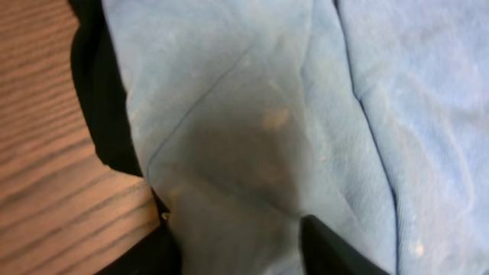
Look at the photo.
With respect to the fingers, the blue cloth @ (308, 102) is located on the right.
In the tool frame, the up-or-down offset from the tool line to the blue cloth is 3.9 cm up.
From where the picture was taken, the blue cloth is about 11.0 cm away.
